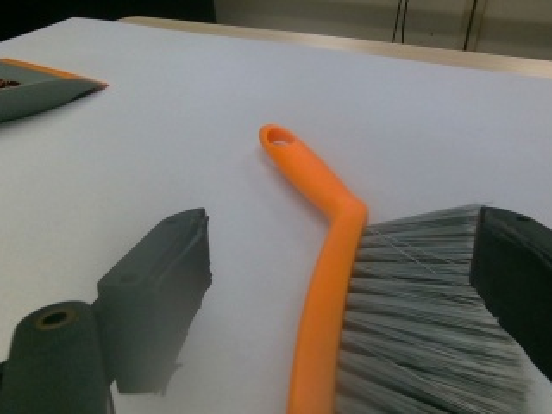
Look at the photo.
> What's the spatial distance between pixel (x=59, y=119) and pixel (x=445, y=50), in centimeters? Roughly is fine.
41 cm
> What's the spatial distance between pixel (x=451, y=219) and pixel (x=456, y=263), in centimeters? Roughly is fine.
3 cm
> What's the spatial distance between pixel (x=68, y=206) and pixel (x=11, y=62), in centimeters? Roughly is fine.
30 cm
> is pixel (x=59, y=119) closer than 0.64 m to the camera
yes
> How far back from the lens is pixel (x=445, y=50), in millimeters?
420 mm
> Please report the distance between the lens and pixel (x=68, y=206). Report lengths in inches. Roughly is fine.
9 in
